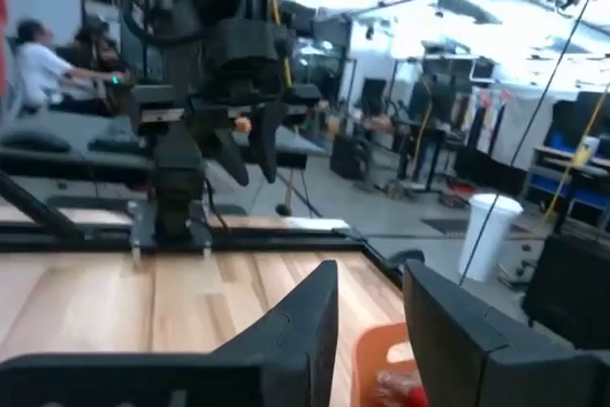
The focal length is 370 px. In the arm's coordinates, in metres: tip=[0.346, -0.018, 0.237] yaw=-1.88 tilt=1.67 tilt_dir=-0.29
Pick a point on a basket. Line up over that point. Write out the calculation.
Basket: pixel (379, 360)
Spot straight below the gripper: below the picture
Error right in the picture ~ 0.054 m
Error up in the picture ~ 0.178 m
Picture right, in the arm's axes = (cos(yaw), sin(yaw)) = (cos(-1.88), sin(-1.88)) = (-0.304, -0.953)
Picture up, in the arm's axes = (-sin(yaw), cos(yaw)) = (0.953, -0.304)
Move = error right * picture right + error up * picture up = 0.054 * (-0.304, -0.953) + 0.178 * (0.953, -0.304) = (0.153, -0.106) m
New position = tip + move = (0.346, -0.018) + (0.153, -0.106) = (0.499, -0.124) m
Distance to move = sqrt(0.153**2 + (-0.106)**2) = 0.186 m
Lined up to begin with (within 0.02 m)? 0.186 >= 0.02, so no
